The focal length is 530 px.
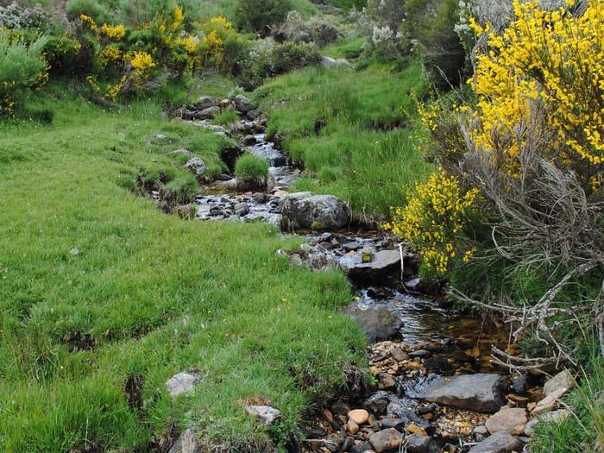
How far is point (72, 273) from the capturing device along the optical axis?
664 centimetres

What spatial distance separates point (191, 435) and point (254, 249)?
3.72 meters

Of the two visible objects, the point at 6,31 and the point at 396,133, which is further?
the point at 6,31

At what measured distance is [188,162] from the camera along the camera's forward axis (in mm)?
13352

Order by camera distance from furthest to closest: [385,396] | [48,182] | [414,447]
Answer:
[48,182], [385,396], [414,447]

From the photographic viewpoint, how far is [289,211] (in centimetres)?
1015

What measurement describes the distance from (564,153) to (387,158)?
237 inches

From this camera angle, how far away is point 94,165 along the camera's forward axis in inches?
453

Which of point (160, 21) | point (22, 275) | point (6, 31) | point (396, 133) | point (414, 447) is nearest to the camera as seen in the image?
point (414, 447)

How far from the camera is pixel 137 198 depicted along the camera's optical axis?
999 centimetres

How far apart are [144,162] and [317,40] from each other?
20416mm

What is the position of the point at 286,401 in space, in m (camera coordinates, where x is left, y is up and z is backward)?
(0.14, -1.54, -4.63)

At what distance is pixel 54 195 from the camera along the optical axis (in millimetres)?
9266

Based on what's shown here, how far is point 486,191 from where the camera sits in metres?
5.32

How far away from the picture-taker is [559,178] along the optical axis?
4.59 meters

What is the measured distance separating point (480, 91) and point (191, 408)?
4.32m

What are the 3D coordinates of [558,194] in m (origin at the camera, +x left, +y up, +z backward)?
(-2.29, 0.29, -4.69)

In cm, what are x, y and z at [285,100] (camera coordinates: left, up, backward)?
(61, 458, -1908)

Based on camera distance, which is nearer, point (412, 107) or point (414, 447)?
point (414, 447)

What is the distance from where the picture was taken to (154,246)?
7531mm

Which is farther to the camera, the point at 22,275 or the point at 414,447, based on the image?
the point at 22,275

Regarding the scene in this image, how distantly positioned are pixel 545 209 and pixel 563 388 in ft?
6.22

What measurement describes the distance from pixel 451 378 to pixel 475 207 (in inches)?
90.2
